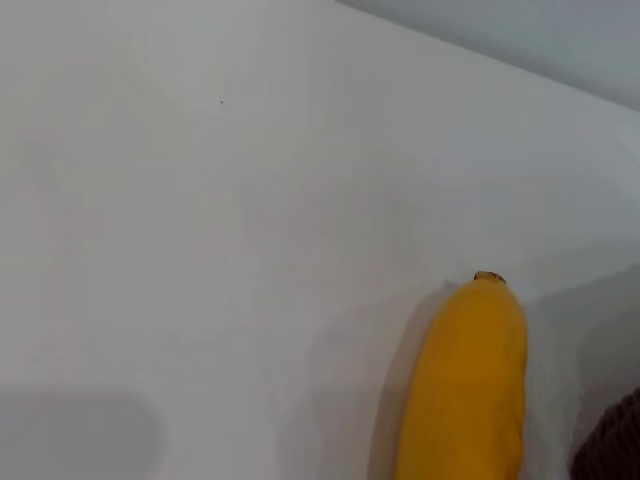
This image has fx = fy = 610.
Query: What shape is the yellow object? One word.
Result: Elongated
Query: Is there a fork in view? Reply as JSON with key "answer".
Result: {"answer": "no"}
Query: Tell which is farther away: the spot at [470, 380] or the point at [173, 167].
Result: Depth comparison of the spot at [470, 380] and the point at [173, 167]: the farther is the point at [173, 167].
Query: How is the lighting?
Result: Dim, with soft shadows
